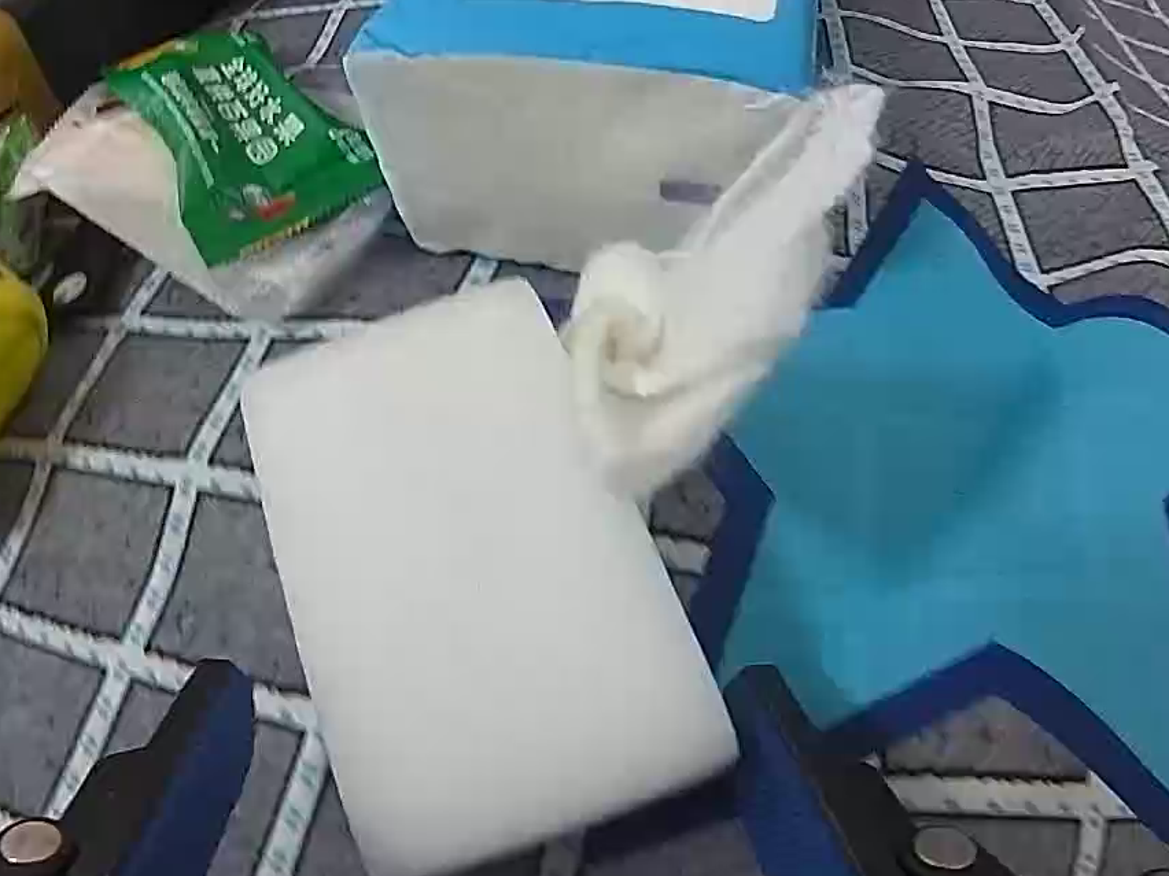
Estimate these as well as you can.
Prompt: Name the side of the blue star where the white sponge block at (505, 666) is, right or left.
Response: left

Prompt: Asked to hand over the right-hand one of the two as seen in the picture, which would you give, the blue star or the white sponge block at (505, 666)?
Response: the blue star

